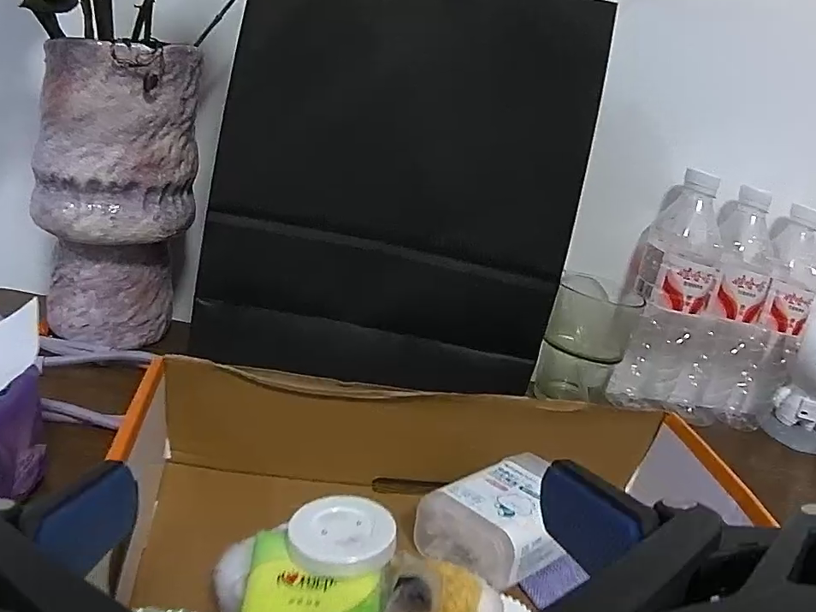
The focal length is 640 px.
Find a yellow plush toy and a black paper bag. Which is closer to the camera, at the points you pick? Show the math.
Yellow plush toy: pixel (441, 595), depth ~ 22.2 cm
Black paper bag: pixel (403, 169), depth ~ 42.2 cm
Compare the depths: 22.2 < 42.2
Closer: yellow plush toy
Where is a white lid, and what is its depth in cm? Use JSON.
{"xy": [321, 569], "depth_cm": 21.2}
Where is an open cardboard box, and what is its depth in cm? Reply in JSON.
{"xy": [394, 418], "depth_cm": 36.5}
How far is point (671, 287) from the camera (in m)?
0.49
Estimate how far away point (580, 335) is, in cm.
51.2
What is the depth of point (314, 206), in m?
0.43
